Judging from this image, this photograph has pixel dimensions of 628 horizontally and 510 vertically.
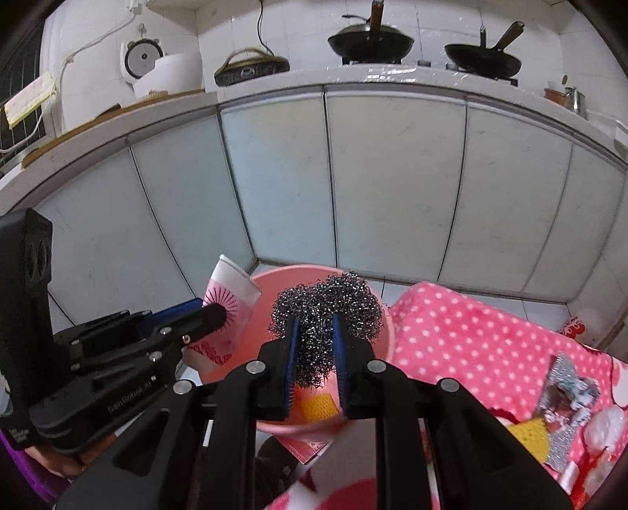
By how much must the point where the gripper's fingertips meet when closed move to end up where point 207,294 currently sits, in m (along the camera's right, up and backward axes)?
(-0.077, 0.011, -0.028)

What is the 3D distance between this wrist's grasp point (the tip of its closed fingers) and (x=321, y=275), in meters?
0.20

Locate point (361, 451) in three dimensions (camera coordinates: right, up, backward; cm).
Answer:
(3.8, -15.8, -14.8)

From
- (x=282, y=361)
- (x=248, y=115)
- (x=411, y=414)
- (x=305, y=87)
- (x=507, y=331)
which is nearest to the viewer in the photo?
(x=411, y=414)

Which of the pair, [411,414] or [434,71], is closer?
[411,414]

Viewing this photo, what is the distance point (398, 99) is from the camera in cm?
50.7

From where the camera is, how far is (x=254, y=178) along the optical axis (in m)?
0.81

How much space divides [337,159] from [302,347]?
660 mm

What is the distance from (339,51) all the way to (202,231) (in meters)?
0.82

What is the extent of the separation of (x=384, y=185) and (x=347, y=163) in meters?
0.13

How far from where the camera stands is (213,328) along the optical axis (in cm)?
14.7

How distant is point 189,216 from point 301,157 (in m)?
0.40

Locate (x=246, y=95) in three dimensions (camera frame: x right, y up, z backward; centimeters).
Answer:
(-21.4, 50.8, -60.9)

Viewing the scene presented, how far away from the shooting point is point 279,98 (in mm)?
601

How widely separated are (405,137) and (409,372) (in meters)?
0.60

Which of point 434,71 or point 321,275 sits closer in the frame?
point 321,275

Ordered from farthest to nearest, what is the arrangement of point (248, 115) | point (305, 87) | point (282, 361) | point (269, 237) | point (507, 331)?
1. point (269, 237)
2. point (248, 115)
3. point (305, 87)
4. point (507, 331)
5. point (282, 361)

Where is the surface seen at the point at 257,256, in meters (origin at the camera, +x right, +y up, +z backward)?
(-0.258, 0.008, -1.071)

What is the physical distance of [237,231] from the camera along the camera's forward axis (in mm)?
930

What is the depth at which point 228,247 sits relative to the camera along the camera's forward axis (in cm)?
88.9

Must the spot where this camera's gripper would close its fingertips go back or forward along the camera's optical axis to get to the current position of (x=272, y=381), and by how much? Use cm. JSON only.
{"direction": "back", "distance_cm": 5.5}

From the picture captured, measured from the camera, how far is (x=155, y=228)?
0.55m

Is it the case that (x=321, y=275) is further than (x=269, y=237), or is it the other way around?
(x=269, y=237)

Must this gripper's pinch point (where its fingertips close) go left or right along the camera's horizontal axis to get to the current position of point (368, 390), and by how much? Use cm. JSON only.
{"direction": "right", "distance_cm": 1.7}

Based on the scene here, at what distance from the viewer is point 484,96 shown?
1.324 ft

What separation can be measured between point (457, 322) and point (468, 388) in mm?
79

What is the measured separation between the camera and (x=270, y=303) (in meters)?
0.35
